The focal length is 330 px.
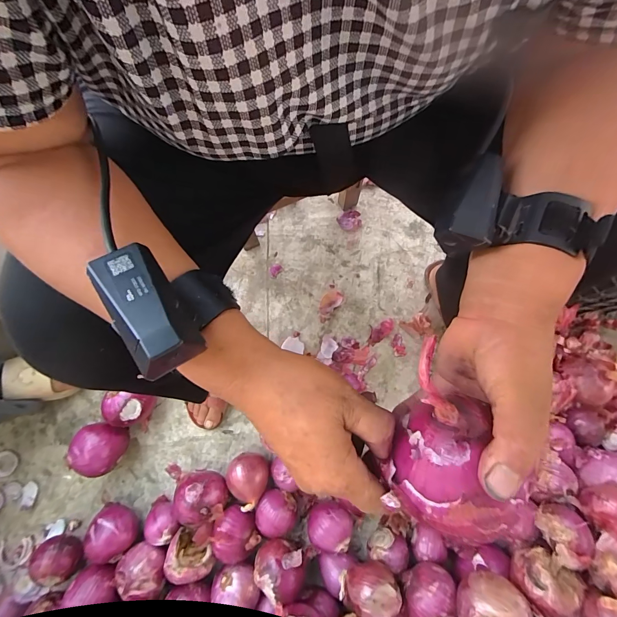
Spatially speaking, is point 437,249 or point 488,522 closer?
point 488,522

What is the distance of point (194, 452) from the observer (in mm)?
653

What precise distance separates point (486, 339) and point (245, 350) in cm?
15.2

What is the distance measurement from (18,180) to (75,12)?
0.096 metres

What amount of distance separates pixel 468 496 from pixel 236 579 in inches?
21.92

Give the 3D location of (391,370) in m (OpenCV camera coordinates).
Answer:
(0.177, 0.133, 0.697)

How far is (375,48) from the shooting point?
0.208 meters

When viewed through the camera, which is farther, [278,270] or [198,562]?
[278,270]

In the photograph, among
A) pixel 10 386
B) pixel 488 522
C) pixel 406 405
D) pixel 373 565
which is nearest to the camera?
pixel 488 522

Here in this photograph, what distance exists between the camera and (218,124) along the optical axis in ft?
0.696

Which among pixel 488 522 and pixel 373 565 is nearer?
pixel 488 522

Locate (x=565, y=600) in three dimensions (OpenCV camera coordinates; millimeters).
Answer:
(369, 420, 468)

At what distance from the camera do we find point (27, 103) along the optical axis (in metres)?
0.179

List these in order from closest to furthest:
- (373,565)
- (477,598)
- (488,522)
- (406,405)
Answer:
(488,522), (406,405), (477,598), (373,565)

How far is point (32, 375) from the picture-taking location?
0.624m

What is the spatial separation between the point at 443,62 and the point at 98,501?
2.751ft

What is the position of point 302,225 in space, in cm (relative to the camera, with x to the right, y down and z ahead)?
(-1.4, -19.7, 77.4)

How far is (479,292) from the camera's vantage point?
0.745 feet

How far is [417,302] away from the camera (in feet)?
2.389

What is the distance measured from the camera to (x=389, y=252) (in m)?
0.754

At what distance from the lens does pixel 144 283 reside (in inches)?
6.40

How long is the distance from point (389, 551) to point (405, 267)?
0.551 metres

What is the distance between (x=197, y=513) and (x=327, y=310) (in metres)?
0.446
